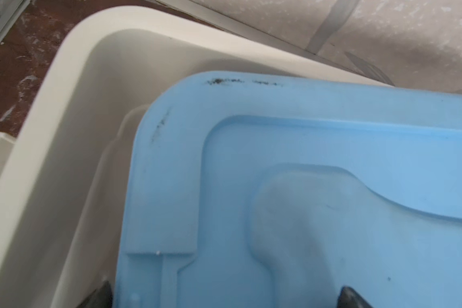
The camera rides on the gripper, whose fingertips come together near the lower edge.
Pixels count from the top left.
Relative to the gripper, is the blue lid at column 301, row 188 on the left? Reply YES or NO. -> NO
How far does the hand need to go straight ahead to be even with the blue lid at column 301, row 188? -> about 2.7 centimetres
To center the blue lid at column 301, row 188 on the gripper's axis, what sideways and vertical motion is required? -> 3.2 centimetres right; 2.7 centimetres up
